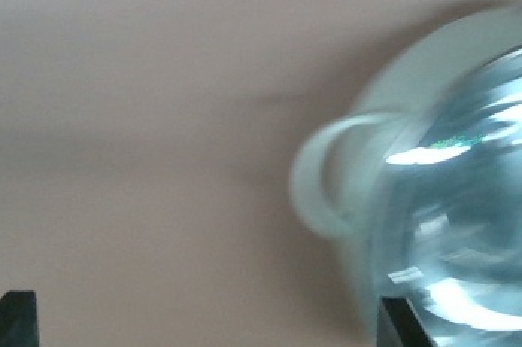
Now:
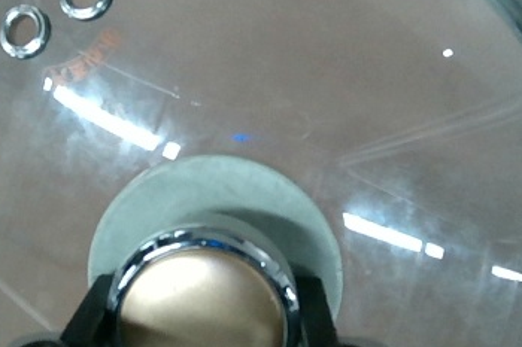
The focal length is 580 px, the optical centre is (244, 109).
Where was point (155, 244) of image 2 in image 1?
moved
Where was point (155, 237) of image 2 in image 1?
moved
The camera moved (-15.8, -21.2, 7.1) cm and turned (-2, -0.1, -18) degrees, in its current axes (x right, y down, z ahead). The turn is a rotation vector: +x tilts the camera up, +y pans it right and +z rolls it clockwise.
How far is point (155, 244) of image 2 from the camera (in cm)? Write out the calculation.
In image 1: it moved, so can't triangulate
Depth by eye: about 13.1 cm
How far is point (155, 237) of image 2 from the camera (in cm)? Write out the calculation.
In image 1: it moved, so can't triangulate
Depth by eye: about 13.2 cm
